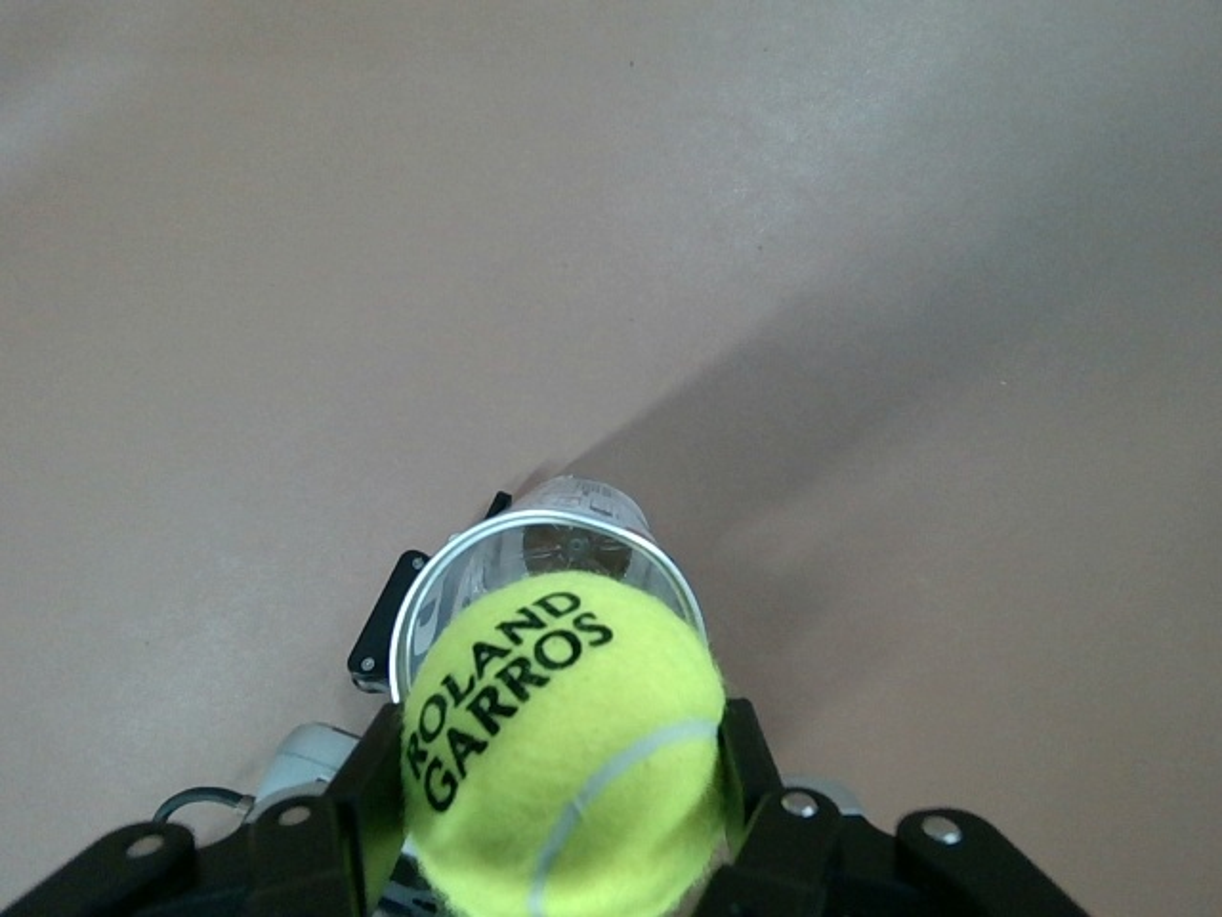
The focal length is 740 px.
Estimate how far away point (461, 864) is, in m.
0.116
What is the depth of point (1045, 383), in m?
0.369
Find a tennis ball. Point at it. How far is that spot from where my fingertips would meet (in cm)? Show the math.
Where the fingertips would meet: at (567, 730), depth: about 16.4 cm
Tennis ball: at (562, 711), depth: about 11.9 cm
Forward = object depth - fingertip depth = 11.9 - 16.4 = -4.5 cm
Right of the fingertips: about 0.2 cm
Down from the fingertips: about -1.9 cm
Distance = sqrt(forward^2 + right^2 + down^2) = sqrt((-4.5)^2 + 0.2^2 + (-1.9)^2) = 4.9 cm
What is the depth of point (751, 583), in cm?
37.9
